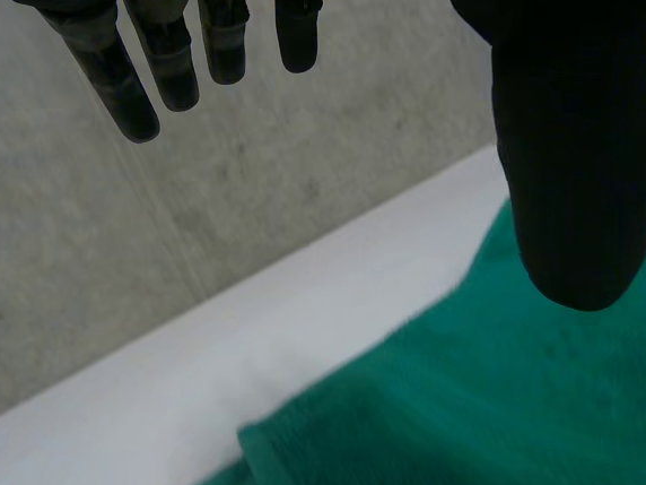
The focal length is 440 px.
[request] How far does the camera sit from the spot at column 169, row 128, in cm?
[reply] 56.8 cm
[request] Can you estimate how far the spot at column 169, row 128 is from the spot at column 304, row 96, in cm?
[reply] 20.6 cm
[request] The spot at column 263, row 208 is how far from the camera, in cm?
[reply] 63.5 cm
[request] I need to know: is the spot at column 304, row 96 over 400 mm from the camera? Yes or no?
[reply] yes
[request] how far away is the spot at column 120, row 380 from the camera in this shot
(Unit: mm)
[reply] 452 mm
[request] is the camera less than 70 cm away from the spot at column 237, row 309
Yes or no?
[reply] yes
